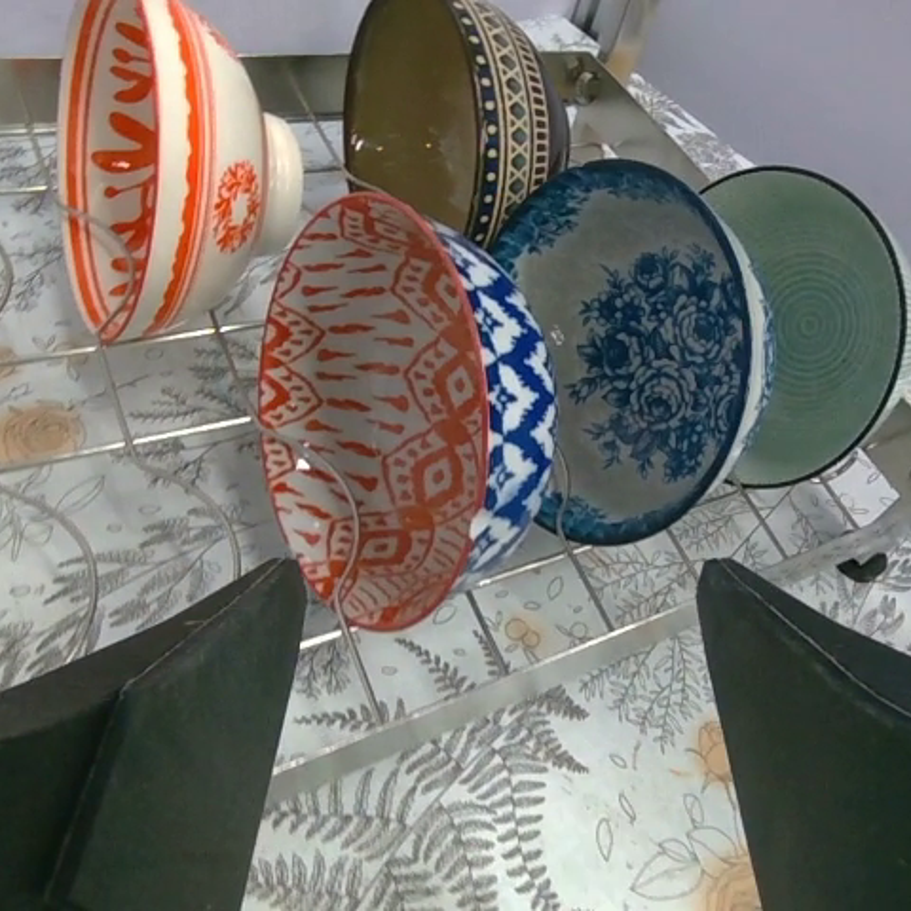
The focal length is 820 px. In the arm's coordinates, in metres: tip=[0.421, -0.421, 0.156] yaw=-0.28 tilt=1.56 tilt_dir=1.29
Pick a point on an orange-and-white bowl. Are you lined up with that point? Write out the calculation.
Orange-and-white bowl: at (179, 162)
Where the gripper would land, going straight down: (392, 796)
Error right in the picture ~ -0.089 m
Error up in the picture ~ 0.123 m
Picture right, in the arm's axes = (cos(yaw), sin(yaw)) = (cos(-0.28), sin(-0.28)) = (0.961, -0.276)
Picture up, in the arm's axes = (-sin(yaw), cos(yaw)) = (0.276, 0.961)
Move = error right * picture right + error up * picture up = -0.089 * (0.961, -0.276) + 0.123 * (0.276, 0.961) = (-0.052, 0.143) m
Target = tip + move = (0.421, -0.421) + (-0.052, 0.143) = (0.369, -0.278) m
Length of the move = sqrt((-0.052)**2 + 0.143**2) = 0.152 m
Lined up (within 0.02 m)? 0.152 >= 0.02, so no
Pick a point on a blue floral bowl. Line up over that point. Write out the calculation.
Blue floral bowl: at (615, 255)
Where the gripper would land, going straight down: (392, 796)
Error right in the picture ~ 0.048 m
Error up in the picture ~ 0.155 m
Picture right, in the arm's axes = (cos(yaw), sin(yaw)) = (cos(-0.28), sin(-0.28)) = (0.961, -0.276)
Picture up, in the arm's axes = (-sin(yaw), cos(yaw)) = (0.276, 0.961)
Move = error right * picture right + error up * picture up = 0.048 * (0.961, -0.276) + 0.155 * (0.276, 0.961) = (0.089, 0.136) m
Target = tip + move = (0.421, -0.421) + (0.089, 0.136) = (0.510, -0.285) m
Length of the move = sqrt(0.089**2 + 0.136**2) = 0.163 m
Already lined up (within 0.02 m)? 0.163 >= 0.02, so no
